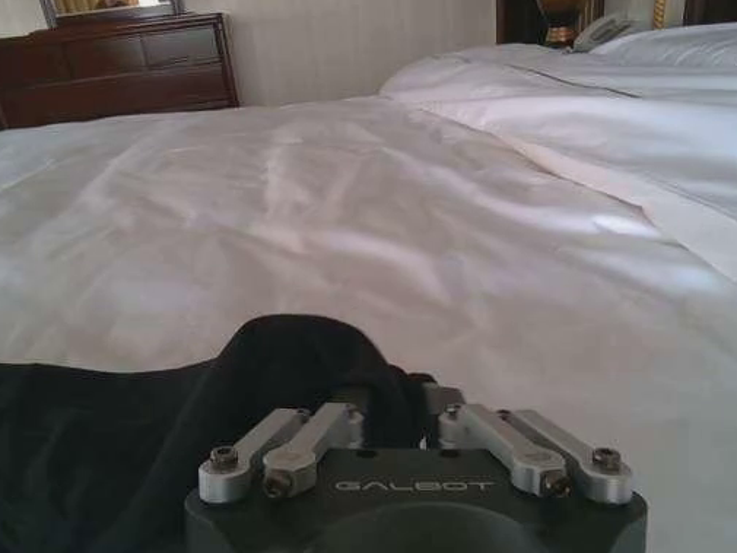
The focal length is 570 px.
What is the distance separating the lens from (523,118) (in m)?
0.769

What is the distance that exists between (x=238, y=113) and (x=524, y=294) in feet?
3.558

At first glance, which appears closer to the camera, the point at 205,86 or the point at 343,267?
the point at 343,267

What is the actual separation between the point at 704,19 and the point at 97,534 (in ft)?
6.738

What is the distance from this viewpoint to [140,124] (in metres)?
1.302

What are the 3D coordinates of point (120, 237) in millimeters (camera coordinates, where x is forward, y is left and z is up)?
(621, 271, 43)

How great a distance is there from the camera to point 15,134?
1.357 metres

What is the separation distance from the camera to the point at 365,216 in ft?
1.925

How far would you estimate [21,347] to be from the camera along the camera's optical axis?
1.436ft

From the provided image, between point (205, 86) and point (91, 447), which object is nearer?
point (91, 447)

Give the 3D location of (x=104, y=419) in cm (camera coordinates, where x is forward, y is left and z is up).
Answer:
(30.1, 13.9, -7.6)

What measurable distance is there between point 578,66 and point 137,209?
76.2cm

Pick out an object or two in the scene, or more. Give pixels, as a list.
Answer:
- black fabric [302,350]

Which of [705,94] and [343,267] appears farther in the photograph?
[705,94]

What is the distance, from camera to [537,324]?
391mm

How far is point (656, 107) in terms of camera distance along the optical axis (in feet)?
1.869

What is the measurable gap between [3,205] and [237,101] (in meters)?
2.284

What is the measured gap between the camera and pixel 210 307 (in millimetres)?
469
